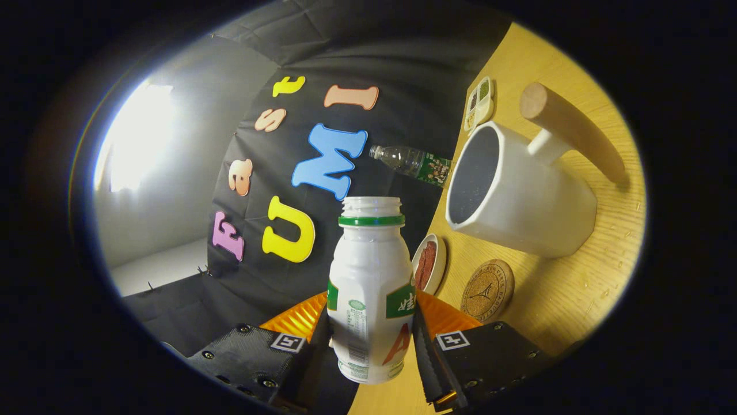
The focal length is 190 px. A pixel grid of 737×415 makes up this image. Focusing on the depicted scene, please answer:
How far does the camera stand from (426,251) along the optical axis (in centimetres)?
35.4

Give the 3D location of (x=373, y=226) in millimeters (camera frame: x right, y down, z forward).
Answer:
(0, 7, 96)

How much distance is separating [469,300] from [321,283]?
31.23 inches

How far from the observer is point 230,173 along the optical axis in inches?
37.61

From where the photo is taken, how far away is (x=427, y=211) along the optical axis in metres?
0.726

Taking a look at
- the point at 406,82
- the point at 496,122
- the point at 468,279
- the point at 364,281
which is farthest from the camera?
the point at 406,82

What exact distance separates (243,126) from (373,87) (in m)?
0.918

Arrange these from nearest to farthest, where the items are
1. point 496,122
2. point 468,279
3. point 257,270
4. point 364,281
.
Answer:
1. point 364,281
2. point 468,279
3. point 496,122
4. point 257,270

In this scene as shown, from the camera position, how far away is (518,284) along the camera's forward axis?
0.097 m

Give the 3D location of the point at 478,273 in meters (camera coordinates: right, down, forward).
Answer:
(0.103, 0.066, 0.158)

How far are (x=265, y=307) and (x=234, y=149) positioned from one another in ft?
3.854

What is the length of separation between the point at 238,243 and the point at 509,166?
124.3cm

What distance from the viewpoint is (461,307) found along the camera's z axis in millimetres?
156

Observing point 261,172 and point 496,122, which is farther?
point 261,172

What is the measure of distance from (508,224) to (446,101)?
86.7 centimetres

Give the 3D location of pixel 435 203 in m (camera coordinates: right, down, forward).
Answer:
(0.242, -0.053, 0.718)

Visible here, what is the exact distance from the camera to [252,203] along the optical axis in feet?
2.955

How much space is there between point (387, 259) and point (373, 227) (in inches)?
0.81

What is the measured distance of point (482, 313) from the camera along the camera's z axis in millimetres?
116

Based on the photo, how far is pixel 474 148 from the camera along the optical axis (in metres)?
0.110

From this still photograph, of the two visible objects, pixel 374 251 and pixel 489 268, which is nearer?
pixel 374 251

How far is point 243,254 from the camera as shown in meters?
0.907

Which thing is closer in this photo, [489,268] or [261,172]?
[489,268]
